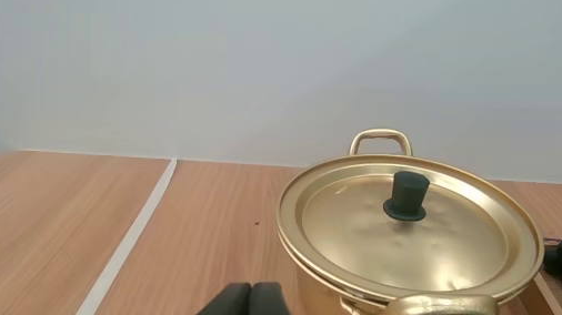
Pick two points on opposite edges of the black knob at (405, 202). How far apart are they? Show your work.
True size ≈ 3.3 cm
Edges: (403, 220), (409, 171)
Size in pixels = √((409 - 403)² + (220 - 171)²) = 49 px
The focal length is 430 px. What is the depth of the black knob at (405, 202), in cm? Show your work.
Distance from the camera = focal length · true size / size in pixels = 430 · 3.3 / 49 = 29.0 cm
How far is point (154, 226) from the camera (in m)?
0.390
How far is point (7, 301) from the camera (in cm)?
30.1
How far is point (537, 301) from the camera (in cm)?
31.2
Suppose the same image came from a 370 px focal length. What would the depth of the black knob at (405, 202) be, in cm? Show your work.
Distance from the camera = focal length · true size / size in pixels = 370 · 3.3 / 49 = 24.9 cm
